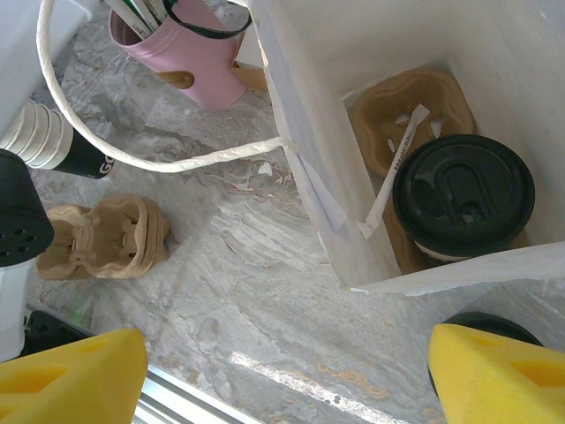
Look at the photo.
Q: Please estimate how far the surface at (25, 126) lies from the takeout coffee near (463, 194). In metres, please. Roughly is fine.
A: 0.50
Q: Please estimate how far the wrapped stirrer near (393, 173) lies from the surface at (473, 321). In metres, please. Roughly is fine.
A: 0.15
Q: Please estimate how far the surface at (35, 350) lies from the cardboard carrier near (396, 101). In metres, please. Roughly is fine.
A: 0.57
